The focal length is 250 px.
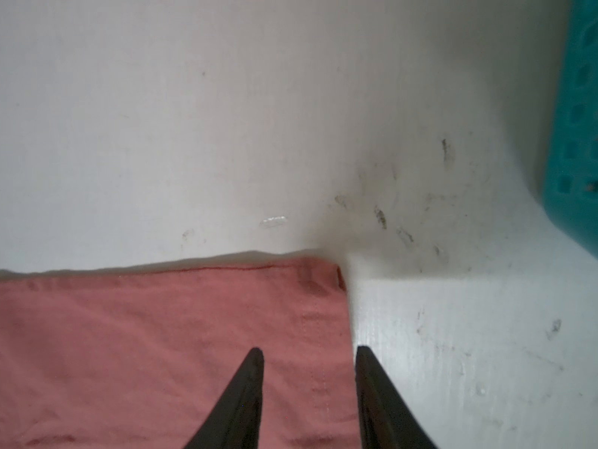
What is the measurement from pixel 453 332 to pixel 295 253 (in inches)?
3.27

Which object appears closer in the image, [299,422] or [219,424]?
[219,424]

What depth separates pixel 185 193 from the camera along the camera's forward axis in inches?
4.87

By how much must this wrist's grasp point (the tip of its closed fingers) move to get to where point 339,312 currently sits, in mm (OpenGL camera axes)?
(18, 8, -29)

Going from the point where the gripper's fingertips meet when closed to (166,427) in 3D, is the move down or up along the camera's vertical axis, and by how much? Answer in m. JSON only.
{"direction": "down", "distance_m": 0.065}

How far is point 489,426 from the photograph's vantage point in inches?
4.92

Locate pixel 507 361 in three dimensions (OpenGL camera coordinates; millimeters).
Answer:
(100, -61, -117)

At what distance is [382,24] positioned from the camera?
0.318 ft

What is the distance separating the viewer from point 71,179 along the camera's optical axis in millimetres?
131

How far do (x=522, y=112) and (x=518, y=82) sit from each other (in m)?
0.011

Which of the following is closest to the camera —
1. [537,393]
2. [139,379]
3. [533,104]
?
[533,104]

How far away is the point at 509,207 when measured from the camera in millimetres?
103

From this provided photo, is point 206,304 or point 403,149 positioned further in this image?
point 206,304

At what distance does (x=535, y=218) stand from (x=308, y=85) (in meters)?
0.110

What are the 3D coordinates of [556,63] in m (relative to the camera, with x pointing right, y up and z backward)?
(0.097, 0.057, -0.089)

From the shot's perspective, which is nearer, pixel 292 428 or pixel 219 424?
pixel 219 424

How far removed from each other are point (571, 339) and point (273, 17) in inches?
7.37

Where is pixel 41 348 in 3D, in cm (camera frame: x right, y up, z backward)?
(-15.3, -6.9, -15.7)

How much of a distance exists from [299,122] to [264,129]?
1.6 centimetres

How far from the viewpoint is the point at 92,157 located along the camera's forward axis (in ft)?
0.417

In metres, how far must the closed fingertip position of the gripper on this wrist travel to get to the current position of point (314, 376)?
0.047

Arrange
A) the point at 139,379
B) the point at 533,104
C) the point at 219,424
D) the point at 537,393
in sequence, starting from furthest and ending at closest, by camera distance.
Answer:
1. the point at 139,379
2. the point at 537,393
3. the point at 533,104
4. the point at 219,424

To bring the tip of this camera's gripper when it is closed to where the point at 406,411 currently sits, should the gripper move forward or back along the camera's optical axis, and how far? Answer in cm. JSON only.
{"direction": "back", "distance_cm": 3.7}

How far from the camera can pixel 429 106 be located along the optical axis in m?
0.100

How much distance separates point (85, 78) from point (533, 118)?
0.195 m

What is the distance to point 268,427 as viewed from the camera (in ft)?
0.475

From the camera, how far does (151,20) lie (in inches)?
4.33
